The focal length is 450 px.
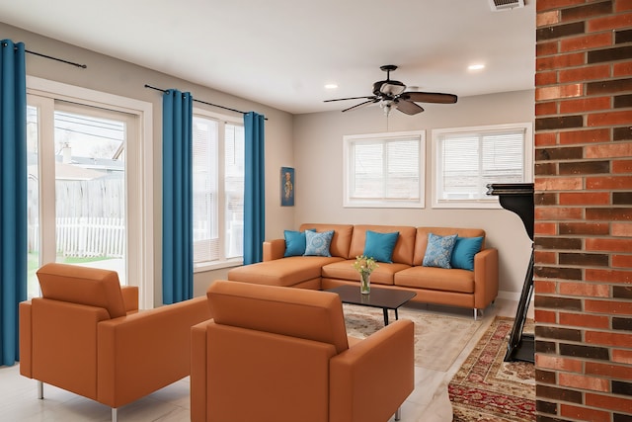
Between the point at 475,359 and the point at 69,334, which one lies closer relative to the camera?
the point at 69,334

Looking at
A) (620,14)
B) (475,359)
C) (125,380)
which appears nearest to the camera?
(620,14)

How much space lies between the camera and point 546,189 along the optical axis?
1658 millimetres

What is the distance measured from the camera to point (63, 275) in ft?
8.43

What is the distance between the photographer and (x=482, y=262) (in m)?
4.75

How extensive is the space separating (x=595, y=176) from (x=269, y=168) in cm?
548

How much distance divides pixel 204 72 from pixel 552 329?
438 cm

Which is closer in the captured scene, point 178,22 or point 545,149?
point 545,149

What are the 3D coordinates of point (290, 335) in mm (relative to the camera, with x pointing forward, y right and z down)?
(1993, -112, 552)

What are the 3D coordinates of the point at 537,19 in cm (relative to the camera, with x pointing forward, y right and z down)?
(167, 82, -71)

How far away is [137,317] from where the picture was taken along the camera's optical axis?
97.8 inches

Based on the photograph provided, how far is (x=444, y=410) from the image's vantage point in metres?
2.69

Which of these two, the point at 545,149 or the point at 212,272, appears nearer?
the point at 545,149

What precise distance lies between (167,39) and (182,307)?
8.03ft

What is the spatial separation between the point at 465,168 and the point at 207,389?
478 cm

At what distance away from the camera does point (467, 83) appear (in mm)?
5316

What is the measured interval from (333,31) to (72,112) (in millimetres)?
2533

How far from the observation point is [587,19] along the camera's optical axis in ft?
5.20

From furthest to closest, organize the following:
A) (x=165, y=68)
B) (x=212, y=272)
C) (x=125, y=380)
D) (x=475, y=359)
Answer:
1. (x=212, y=272)
2. (x=165, y=68)
3. (x=475, y=359)
4. (x=125, y=380)

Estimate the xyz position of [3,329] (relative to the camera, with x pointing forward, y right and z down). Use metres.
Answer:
(3.49, -2.43, 0.92)

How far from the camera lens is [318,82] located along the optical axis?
532cm

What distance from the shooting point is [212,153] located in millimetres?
5848

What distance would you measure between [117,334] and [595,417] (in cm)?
218
